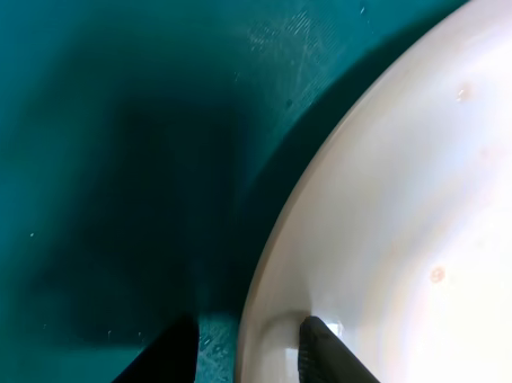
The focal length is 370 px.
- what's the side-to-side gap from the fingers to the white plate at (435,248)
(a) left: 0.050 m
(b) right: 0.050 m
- b
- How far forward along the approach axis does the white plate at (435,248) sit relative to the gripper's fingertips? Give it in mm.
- 11 mm
